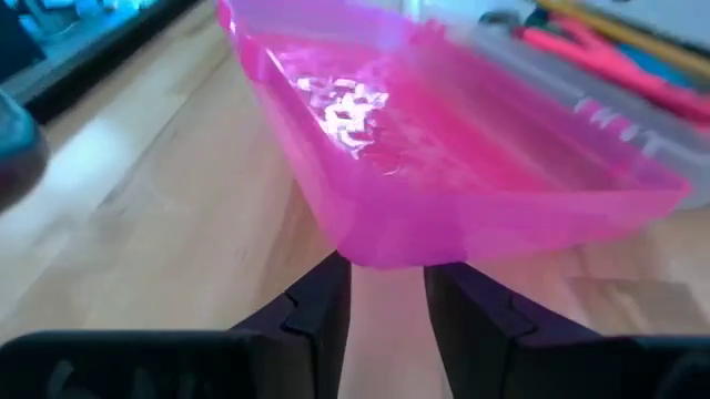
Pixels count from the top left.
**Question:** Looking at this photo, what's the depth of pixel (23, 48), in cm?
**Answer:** Around 245.3cm

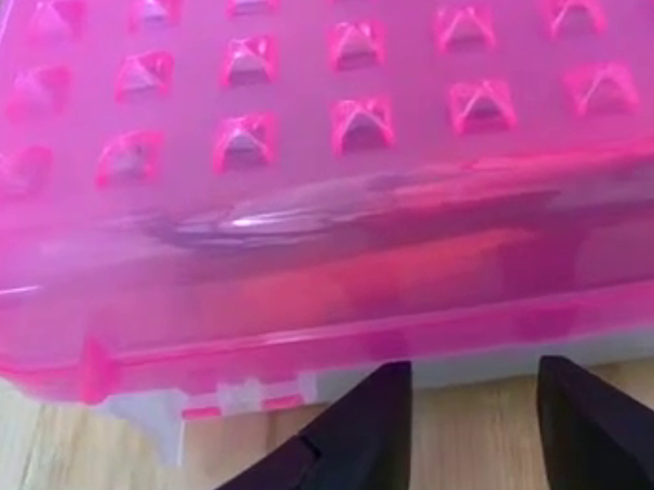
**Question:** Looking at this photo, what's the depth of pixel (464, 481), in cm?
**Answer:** Around 11.6cm

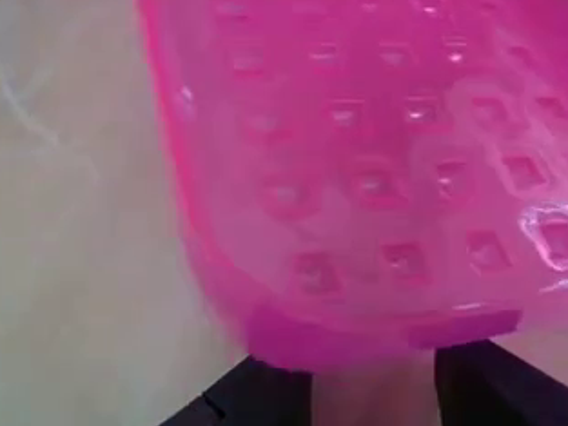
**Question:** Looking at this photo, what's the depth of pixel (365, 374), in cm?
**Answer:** Around 11.5cm

